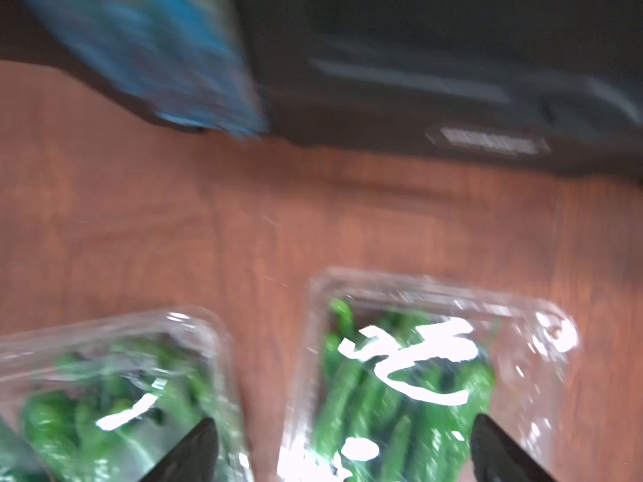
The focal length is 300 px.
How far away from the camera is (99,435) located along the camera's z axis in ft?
0.568

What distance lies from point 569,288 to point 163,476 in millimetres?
261

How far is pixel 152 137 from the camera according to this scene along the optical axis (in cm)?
20.1

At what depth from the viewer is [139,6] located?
9.3 centimetres

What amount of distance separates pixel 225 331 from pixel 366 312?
95 mm

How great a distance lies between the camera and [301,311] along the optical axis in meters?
0.202

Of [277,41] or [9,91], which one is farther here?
[9,91]

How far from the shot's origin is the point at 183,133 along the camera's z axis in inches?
7.90

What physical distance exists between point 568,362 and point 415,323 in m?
0.129

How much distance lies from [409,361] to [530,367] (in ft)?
0.331

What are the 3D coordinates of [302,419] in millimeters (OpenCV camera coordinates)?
(-12, 117, 203)

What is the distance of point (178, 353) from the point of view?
7.79 inches

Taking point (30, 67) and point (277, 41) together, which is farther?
point (30, 67)

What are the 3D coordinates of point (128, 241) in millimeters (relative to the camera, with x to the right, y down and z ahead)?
(-121, 1, 201)

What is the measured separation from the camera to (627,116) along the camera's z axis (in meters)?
0.090

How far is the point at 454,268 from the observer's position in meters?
0.203

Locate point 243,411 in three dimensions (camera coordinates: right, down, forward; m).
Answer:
(-0.052, 0.109, 0.202)

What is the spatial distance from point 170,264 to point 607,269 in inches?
12.38

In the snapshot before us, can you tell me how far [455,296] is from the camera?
203 millimetres

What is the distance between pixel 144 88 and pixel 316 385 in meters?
0.182
